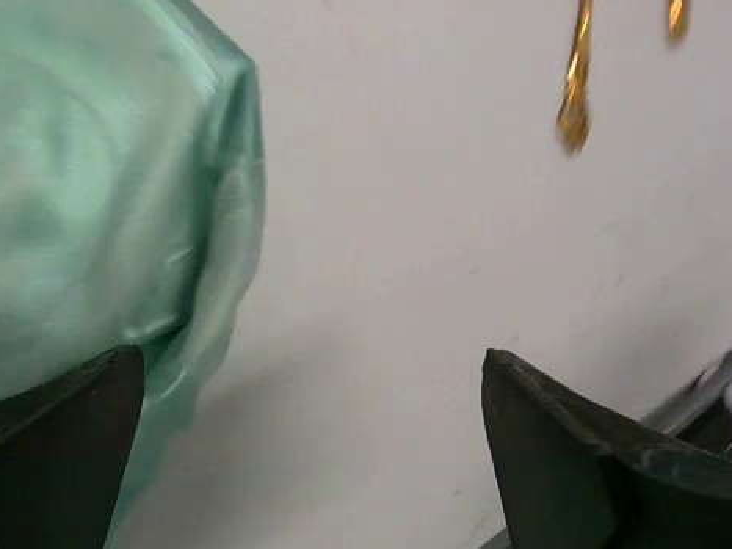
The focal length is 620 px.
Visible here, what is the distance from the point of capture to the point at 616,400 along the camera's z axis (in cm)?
41.0

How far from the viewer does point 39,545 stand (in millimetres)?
95

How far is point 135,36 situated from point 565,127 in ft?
0.780

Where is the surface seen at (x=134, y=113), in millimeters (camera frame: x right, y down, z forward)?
(-81, -56, 212)

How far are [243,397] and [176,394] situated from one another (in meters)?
0.042

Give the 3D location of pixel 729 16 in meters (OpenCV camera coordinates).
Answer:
(0.249, -0.177, 0.438)

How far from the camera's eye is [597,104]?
367mm

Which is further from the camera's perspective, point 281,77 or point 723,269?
point 723,269

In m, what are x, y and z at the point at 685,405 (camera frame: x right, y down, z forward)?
(0.234, 0.096, 0.459)

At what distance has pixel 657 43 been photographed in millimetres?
393

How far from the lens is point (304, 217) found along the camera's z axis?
0.263 meters

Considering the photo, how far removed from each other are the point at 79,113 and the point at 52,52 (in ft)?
0.068

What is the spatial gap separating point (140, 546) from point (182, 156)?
0.153 m

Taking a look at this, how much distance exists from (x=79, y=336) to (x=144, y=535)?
8.9cm

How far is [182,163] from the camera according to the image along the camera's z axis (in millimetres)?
219

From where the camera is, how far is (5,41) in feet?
0.620

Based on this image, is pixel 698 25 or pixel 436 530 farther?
pixel 698 25

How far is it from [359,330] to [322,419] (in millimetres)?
44

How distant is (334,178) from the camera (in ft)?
0.884

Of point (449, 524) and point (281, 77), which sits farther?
point (449, 524)

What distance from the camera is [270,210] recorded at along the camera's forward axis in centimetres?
25.3

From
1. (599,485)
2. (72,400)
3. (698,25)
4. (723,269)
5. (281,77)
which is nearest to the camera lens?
(599,485)

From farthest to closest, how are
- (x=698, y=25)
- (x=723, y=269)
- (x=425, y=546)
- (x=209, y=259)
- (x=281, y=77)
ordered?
(x=723, y=269), (x=698, y=25), (x=425, y=546), (x=281, y=77), (x=209, y=259)
